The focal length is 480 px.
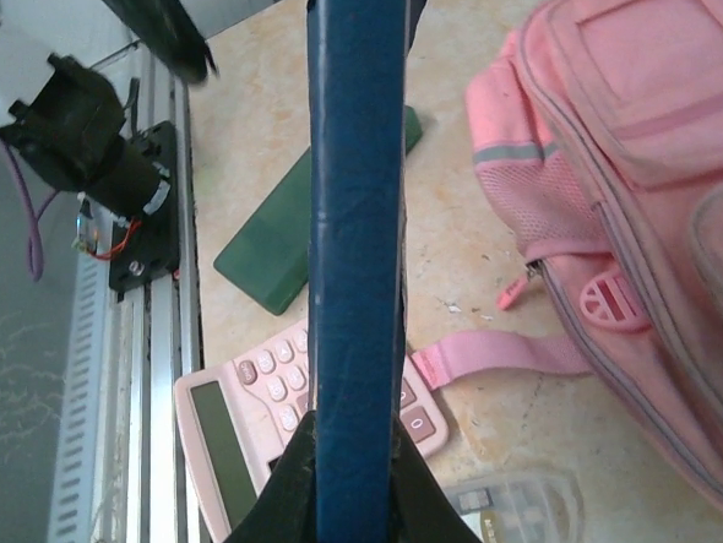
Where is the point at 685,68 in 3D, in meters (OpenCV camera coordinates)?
(0.190, -0.119, 0.279)

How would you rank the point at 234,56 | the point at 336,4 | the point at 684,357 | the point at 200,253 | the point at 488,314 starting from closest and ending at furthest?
the point at 336,4
the point at 684,357
the point at 488,314
the point at 200,253
the point at 234,56

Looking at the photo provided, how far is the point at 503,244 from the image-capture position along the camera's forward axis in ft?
1.063

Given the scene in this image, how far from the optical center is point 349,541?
6.5 centimetres

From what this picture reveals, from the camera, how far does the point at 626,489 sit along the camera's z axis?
0.792 feet

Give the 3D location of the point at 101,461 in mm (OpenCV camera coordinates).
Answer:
(-194, 142, 353)

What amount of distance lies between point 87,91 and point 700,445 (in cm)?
44.5

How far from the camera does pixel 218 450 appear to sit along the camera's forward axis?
0.948 feet

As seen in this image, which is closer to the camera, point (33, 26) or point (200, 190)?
point (200, 190)

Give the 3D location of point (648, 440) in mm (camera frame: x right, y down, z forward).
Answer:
(148, 87, 248)

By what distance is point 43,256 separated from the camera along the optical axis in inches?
19.33

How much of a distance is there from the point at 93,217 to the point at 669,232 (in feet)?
1.603

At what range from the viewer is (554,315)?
0.956ft

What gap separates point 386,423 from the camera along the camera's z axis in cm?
6.3

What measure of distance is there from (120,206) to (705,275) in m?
0.440

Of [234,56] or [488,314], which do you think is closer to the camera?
[488,314]

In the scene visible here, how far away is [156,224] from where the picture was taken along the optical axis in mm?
440

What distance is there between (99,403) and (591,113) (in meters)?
0.413

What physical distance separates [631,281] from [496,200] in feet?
0.304

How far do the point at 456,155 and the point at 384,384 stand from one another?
1.098ft

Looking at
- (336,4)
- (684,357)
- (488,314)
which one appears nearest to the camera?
(336,4)

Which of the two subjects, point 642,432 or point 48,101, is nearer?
point 642,432

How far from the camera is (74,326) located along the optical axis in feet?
1.402
